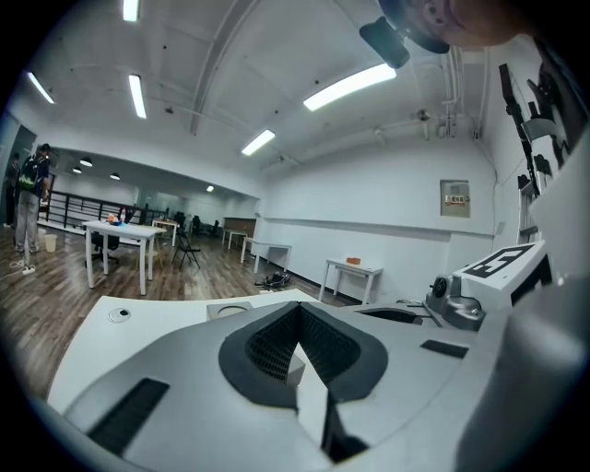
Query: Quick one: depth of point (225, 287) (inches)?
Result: It's about 81.5 inches away.
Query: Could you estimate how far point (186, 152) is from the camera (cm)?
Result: Close to 300.4 centimetres.
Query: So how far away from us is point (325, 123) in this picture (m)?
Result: Looks like 2.346 metres.
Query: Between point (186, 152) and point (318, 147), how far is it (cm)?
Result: Estimated: 362.7 centimetres.
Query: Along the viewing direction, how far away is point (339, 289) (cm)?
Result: 260.4 centimetres.
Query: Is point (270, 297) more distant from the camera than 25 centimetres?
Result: Yep.
